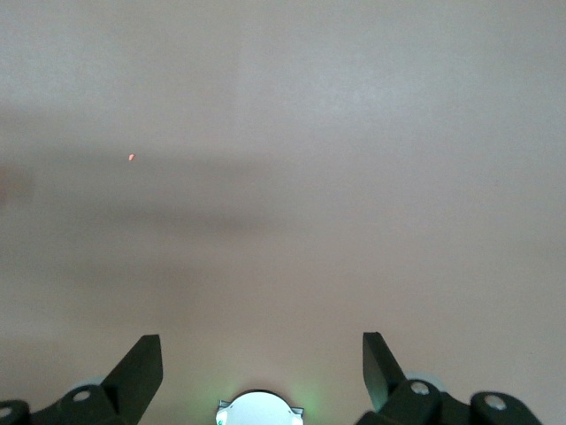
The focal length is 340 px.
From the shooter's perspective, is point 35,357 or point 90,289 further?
point 35,357

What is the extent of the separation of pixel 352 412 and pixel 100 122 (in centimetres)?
78.1

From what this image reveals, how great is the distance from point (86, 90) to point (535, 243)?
2.811ft

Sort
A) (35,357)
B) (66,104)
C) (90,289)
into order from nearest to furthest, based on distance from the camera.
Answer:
(66,104) → (90,289) → (35,357)

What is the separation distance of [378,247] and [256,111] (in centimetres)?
33.4

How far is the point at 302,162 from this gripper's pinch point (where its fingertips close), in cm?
47.0

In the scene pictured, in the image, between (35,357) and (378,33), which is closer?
(378,33)

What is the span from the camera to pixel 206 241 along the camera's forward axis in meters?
0.65

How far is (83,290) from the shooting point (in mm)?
686

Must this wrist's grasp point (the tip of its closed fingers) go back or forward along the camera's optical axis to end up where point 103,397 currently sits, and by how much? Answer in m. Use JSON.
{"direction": "back", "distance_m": 0.061}

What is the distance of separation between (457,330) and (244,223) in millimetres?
484

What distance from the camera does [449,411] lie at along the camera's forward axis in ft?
0.33

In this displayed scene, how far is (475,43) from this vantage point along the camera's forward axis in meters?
0.55

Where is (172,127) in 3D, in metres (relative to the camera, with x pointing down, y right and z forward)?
(-0.150, -0.196, 0.595)

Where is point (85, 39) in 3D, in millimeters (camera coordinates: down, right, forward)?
(-287, -329, 558)

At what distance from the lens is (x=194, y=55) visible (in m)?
0.56

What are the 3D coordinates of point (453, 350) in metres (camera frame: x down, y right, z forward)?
(0.283, 0.349, 0.705)

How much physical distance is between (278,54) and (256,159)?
17.7cm

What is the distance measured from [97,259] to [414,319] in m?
0.64

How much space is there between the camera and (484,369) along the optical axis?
0.72m

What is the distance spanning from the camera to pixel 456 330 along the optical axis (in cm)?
69.3

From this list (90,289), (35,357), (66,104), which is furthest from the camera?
(35,357)

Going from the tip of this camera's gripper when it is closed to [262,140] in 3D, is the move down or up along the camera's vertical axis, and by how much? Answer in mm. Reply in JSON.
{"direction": "up", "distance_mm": 188}

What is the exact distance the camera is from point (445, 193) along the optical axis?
61.7 centimetres

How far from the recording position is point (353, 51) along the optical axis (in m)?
0.56

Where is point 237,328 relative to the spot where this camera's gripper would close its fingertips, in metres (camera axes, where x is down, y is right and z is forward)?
(0.177, -0.087, 0.539)

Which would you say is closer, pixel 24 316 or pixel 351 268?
pixel 351 268
